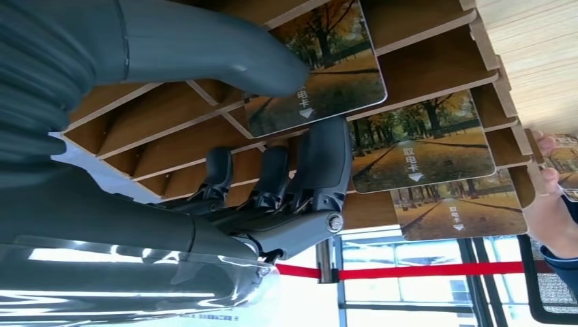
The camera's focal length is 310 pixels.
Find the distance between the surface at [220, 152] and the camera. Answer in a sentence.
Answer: The depth of the surface at [220, 152] is 0.162 m.
